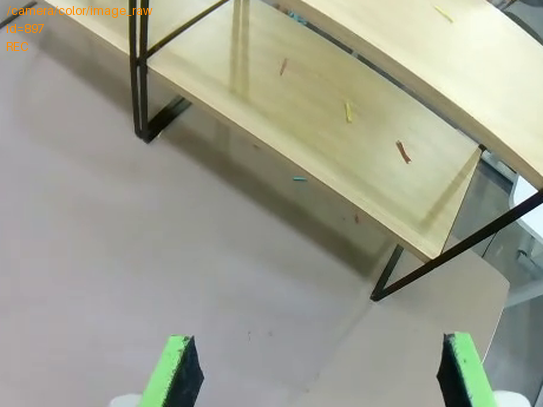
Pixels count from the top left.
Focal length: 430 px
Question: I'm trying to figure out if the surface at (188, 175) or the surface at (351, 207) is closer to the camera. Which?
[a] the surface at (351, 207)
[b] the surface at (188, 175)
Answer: a

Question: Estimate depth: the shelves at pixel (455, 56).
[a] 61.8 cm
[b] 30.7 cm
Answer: b

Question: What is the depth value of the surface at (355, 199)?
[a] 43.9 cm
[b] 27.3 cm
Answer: a

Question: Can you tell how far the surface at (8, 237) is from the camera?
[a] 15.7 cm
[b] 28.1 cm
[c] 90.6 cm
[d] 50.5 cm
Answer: d

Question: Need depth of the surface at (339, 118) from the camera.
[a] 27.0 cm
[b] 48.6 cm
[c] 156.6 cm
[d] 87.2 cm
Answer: b

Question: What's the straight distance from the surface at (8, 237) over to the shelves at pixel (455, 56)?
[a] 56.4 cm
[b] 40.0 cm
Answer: a

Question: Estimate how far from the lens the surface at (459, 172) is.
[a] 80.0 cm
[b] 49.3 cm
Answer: b

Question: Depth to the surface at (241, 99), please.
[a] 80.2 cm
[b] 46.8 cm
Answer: b

